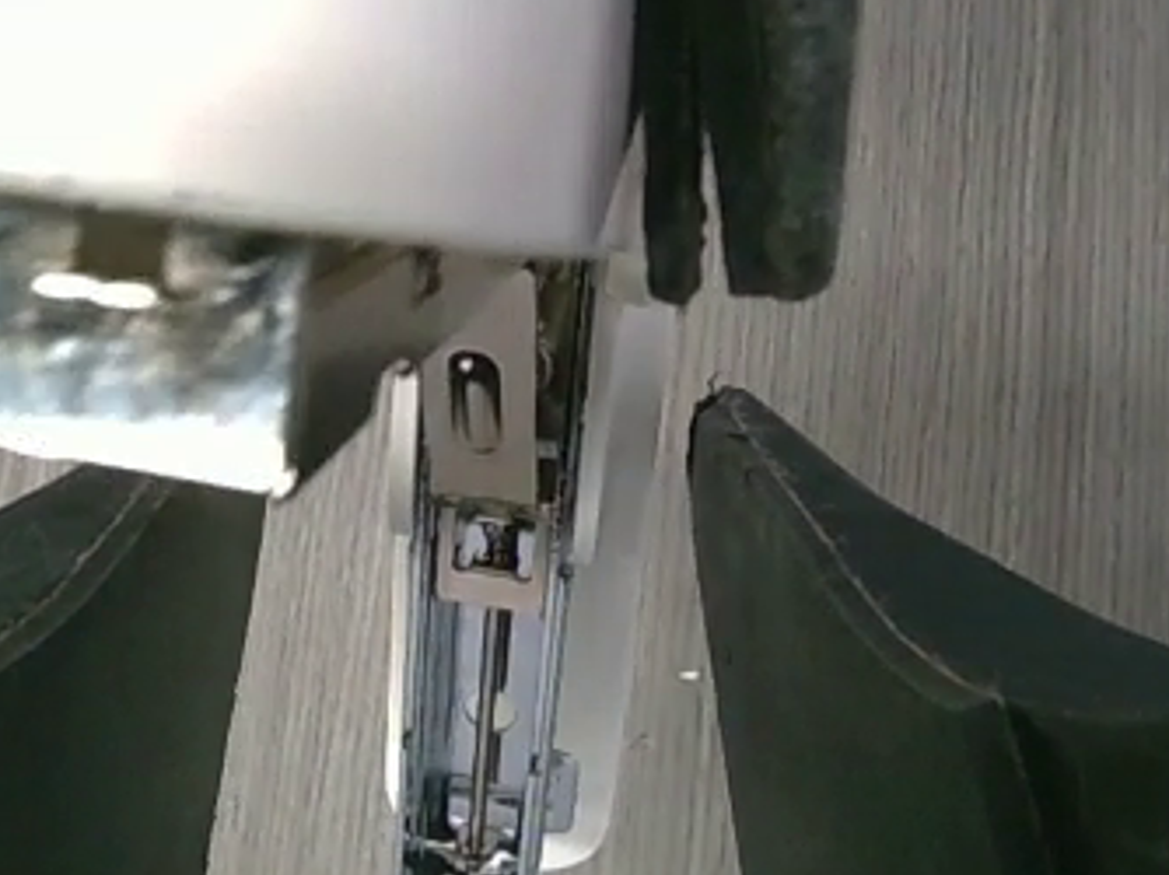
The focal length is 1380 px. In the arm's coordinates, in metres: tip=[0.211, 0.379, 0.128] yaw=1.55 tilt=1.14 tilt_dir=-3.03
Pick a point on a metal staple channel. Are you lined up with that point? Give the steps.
Metal staple channel: pixel (488, 670)
Spot straight below the gripper: (473, 408)
Error right in the image ≈ 0.002 m
Error up in the image ≈ -0.028 m
Image right, in the arm's axes = (cos(yaw), sin(yaw)) = (cos(1.55), sin(1.55)) = (0.021, 1.000)
Image up, in the arm's axes = (-sin(yaw), cos(yaw)) = (-1.000, 0.021)
Move = error right × image right + error up × image up = 0.002 × (0.021, 1.000) + (-0.028) × (-1.000, 0.021) = (0.028, 0.001) m
New position = tip + move = (0.211, 0.379) + (0.028, 0.001) = (0.239, 0.380) m
Length of the move = √(0.028² + 0.001²) = 0.028 m
Lined up (within 0.02 m)? 0.028 ≥ 0.02, so no
